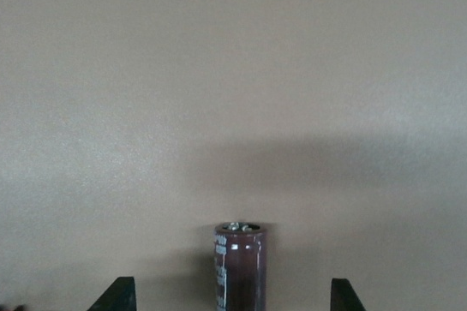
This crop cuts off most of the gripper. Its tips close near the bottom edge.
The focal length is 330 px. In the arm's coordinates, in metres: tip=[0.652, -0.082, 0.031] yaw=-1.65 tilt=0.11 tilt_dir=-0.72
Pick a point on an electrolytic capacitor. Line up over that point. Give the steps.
Electrolytic capacitor: pixel (240, 242)
Where the gripper would land: (232, 290)
Offset right in the picture: about 0.004 m
Offset up in the picture: about 0.025 m
Picture right, in the arm's axes = (cos(yaw), sin(yaw)) = (cos(-1.65), sin(-1.65)) = (-0.079, -0.997)
Picture up, in the arm's axes = (-sin(yaw), cos(yaw)) = (0.997, -0.079)
Move = offset right * picture right + offset up * picture up = 0.004 * (-0.079, -0.997) + 0.025 * (0.997, -0.079) = (0.025, -0.006) m
Goal = tip + move = (0.652, -0.082) + (0.025, -0.006) = (0.677, -0.088) m
Length of the move = sqrt(0.025^2 + (-0.006)^2) = 0.026 m
Lined up to begin with (within 0.02 m)? 0.026 >= 0.02, so no
